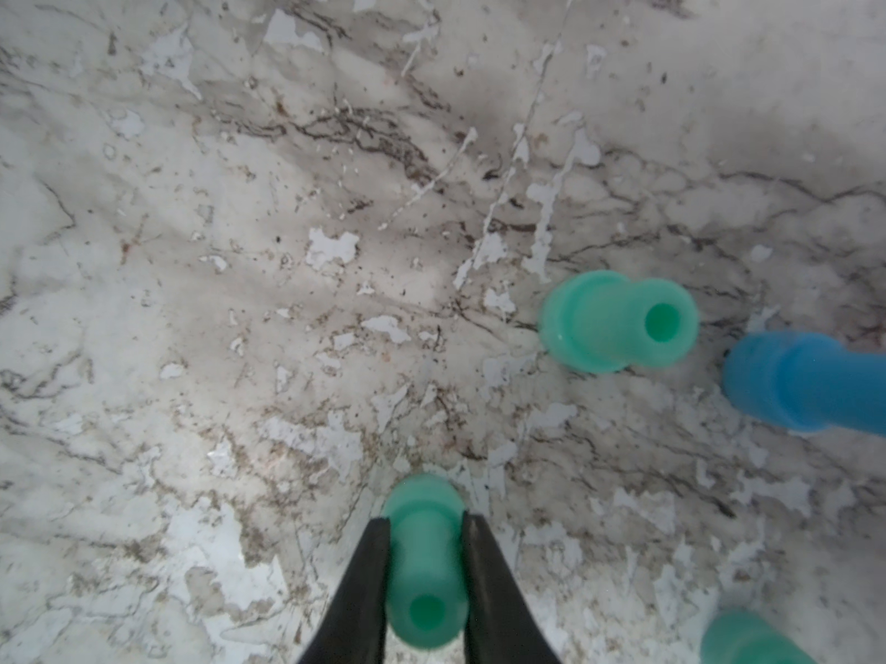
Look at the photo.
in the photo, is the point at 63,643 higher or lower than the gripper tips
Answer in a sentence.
In the photo, the point at 63,643 appears lower than the gripper tips.
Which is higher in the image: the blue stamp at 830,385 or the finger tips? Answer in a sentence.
The blue stamp at 830,385 is higher in the image.
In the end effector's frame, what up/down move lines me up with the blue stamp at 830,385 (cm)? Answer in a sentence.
The gripper's vertical error to the blue stamp at 830,385, expressed in its own frame, is 3.5 centimetres up.
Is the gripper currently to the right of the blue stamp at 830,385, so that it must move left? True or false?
false
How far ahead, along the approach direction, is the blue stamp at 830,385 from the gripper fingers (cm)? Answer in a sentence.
In the gripper's forward direction, the gap from the tips to the blue stamp at 830,385 measures 1.5 centimetres.
